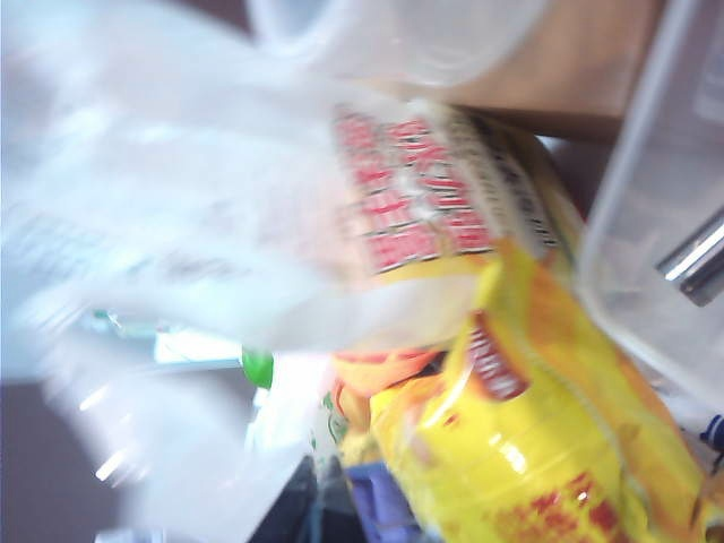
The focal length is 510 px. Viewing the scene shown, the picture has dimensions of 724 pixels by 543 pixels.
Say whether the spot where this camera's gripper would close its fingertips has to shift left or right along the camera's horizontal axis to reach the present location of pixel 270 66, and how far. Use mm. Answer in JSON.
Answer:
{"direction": "left", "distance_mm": 27}

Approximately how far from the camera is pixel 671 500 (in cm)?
15.0

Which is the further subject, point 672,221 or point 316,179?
point 316,179

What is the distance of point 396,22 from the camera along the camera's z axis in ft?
0.58

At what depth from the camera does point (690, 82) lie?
165 millimetres

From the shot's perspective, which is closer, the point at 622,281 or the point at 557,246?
the point at 622,281

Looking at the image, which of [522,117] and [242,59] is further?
[522,117]

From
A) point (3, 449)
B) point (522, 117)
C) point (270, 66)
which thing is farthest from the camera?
point (3, 449)

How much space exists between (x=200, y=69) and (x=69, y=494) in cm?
58.1

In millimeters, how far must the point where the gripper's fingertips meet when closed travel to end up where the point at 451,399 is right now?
89

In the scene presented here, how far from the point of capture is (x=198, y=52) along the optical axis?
17.0 centimetres

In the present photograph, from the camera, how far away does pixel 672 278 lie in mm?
159

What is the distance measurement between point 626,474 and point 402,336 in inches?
3.06

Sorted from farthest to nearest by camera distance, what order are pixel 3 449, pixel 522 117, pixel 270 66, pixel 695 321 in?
pixel 3 449 → pixel 522 117 → pixel 270 66 → pixel 695 321

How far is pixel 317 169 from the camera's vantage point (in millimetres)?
188

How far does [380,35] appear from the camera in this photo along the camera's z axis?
0.18 meters

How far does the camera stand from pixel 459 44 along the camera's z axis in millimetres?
197

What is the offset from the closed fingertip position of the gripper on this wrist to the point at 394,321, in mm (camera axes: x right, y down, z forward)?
(17, -22, 71)

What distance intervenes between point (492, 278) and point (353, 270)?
46 mm

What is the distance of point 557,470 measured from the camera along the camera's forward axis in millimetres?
156

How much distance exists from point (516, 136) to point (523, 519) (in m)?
0.16

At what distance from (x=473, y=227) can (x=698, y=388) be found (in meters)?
0.09

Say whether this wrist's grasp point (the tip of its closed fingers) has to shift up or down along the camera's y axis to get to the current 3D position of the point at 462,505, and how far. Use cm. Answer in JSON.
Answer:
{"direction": "down", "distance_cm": 4.2}

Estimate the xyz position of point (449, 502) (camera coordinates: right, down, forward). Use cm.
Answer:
(2.8, 8.2, 18.3)

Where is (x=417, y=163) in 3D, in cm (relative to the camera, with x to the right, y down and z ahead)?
(1.8, -4.3, 20.1)

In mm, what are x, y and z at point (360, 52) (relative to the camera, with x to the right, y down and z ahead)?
(-4, -79, 185)

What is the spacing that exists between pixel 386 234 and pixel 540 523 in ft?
0.34
